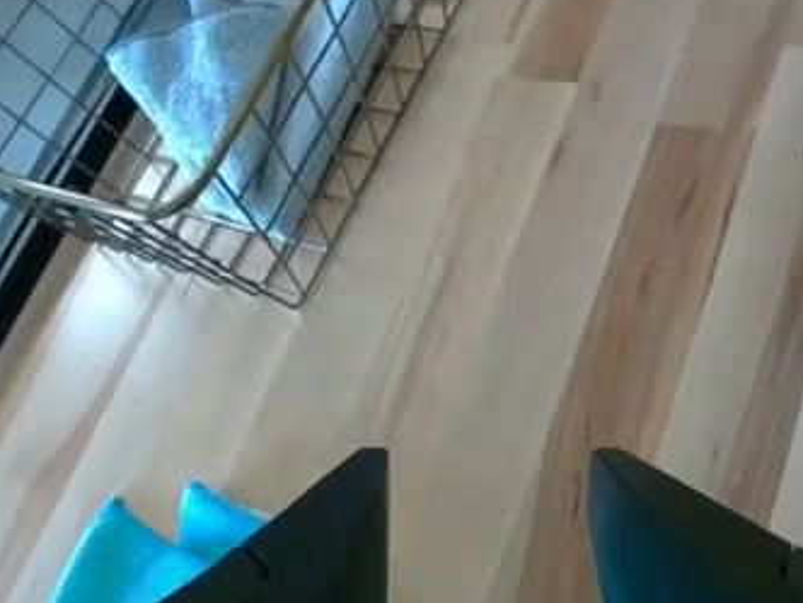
Rotating the image by a full turn, which half holds the towel at [129, 565], right or left?
=> left
Pushing it toward the image centre, which direction does the towel at [129, 565] go: left or right?
=> right
